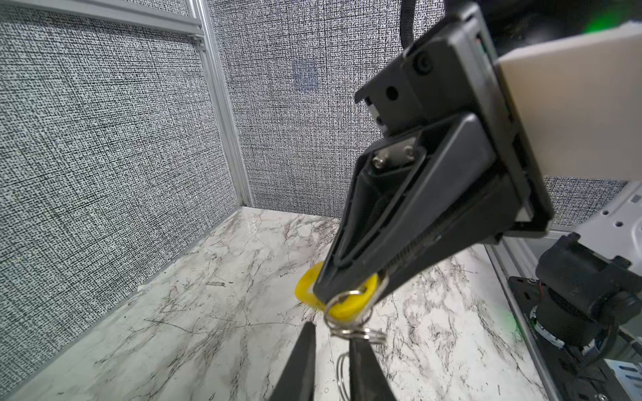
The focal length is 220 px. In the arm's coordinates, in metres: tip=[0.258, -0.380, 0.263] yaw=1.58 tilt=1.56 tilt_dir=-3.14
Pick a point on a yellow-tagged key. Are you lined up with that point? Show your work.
Yellow-tagged key: pixel (344, 308)
Spot straight below the gripper: (328, 335)
Offset right in the image: about 0.006 m
Offset up in the image: about -0.008 m, after correcting for the viewing angle (in raw pixels, the point is above the landing spot)
Image right, in the arm's axes = (cos(yaw), sin(yaw)) = (cos(1.58), sin(1.58)) = (-0.009, 1.000)
Image up, in the arm's axes = (-sin(yaw), cos(yaw)) = (-1.000, -0.009)
Move = offset right * image right + offset up * image up = 0.006 * (-0.009, 1.000) + (-0.008) * (-1.000, -0.009) = (0.008, 0.006) m
Goal = tip + move = (0.258, -0.380) + (0.008, 0.006) = (0.266, -0.374) m
Distance to move = sqrt(0.008^2 + 0.006^2) = 0.010 m
Lined up (within 0.02 m)? 0.010 < 0.02, so yes
